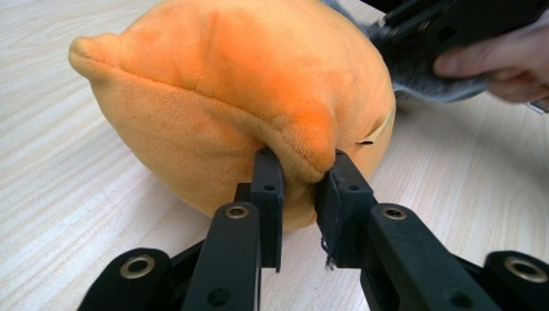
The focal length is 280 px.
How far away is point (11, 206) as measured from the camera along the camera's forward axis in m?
0.143

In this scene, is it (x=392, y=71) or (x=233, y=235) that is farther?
(x=392, y=71)

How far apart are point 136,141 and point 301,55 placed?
0.208ft

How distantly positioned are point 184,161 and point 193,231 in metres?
0.069

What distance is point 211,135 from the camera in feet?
0.307

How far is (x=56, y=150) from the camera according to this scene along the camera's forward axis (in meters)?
0.165

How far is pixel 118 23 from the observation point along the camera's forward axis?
9.68 inches

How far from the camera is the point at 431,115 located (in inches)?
10.05

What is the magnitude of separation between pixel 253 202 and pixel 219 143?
2.9 centimetres

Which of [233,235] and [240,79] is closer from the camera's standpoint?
[233,235]

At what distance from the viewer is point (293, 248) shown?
16.0 centimetres

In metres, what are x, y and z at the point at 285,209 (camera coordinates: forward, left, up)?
(0.097, -0.004, -0.018)

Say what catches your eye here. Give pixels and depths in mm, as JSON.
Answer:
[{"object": "orange plush", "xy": [233, 83], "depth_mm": 99}, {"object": "desk", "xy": [58, 180], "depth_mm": 156}]

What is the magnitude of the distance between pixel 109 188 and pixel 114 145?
0.100 ft

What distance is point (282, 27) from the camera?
8.9 cm

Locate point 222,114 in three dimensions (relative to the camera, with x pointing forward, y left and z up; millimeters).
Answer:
(91, 17, 13)

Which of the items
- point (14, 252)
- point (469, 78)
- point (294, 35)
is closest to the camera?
point (294, 35)

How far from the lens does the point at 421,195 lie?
19.9 cm
